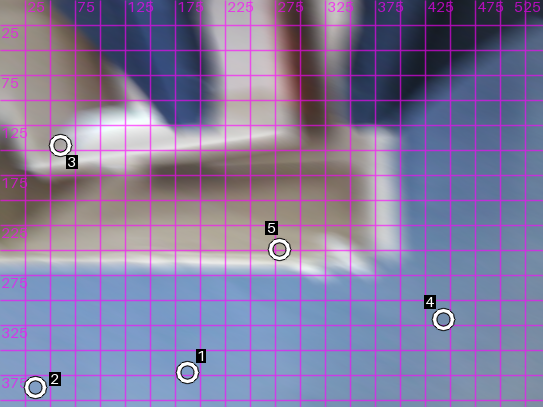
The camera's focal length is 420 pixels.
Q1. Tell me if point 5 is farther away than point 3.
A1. Nope

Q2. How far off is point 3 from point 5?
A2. Somewhere around 8.1 inches.

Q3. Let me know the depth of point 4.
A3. Depth: 20.9 inches.

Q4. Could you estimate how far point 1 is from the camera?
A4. About 26.2 inches from the camera.

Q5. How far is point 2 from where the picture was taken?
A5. About 29.5 inches.

